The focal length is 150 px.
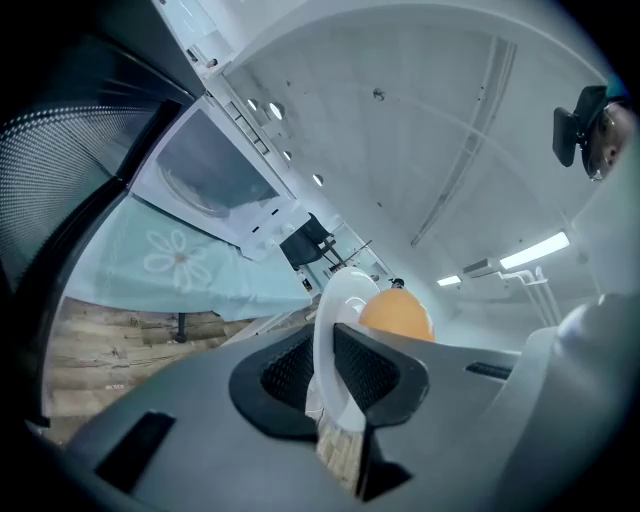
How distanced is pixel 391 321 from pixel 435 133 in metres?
3.028

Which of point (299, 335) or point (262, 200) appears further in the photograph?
point (262, 200)

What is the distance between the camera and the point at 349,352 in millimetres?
89

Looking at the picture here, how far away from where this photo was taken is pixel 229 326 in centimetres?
100.5

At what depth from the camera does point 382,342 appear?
74mm

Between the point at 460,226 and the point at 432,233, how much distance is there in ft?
3.298

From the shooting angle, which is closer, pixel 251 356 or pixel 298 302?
pixel 251 356

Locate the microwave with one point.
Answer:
[215,174]

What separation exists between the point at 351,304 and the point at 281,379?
0.093m

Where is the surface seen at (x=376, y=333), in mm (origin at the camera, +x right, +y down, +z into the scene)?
(34, 50, 85)

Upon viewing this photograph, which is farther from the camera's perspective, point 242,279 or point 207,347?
point 207,347

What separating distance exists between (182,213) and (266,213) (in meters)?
0.220

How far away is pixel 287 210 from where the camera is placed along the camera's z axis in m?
0.432

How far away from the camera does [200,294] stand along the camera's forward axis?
9.73 inches

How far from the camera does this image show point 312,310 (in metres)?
2.518

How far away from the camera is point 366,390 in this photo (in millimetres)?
71

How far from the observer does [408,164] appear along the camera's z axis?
8.714ft

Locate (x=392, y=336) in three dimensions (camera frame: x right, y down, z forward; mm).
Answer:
(41, 49, 79)
